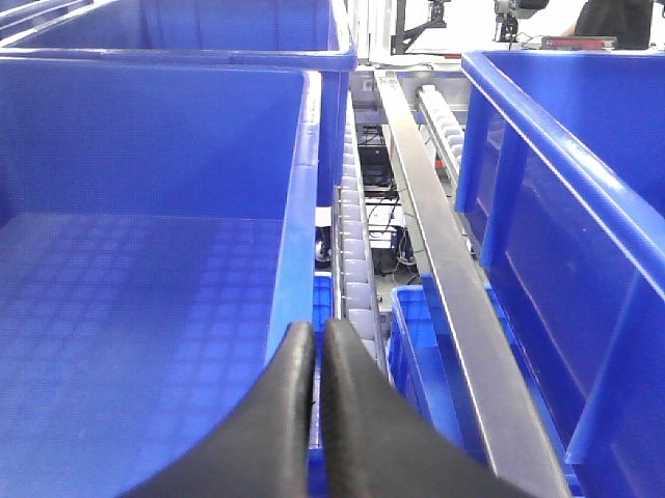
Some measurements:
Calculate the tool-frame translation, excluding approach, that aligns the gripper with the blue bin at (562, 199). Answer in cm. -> right 15.3 cm, down 3.1 cm
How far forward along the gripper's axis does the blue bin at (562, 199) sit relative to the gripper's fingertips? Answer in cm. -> approx. 20.1 cm
